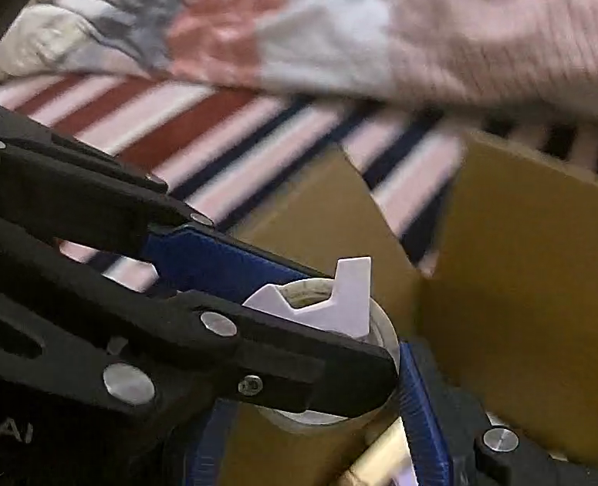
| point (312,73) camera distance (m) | 0.497 |
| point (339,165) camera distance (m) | 0.186 |
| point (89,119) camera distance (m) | 0.545 |
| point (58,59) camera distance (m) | 0.647 |
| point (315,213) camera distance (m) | 0.177 |
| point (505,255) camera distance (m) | 0.183 |
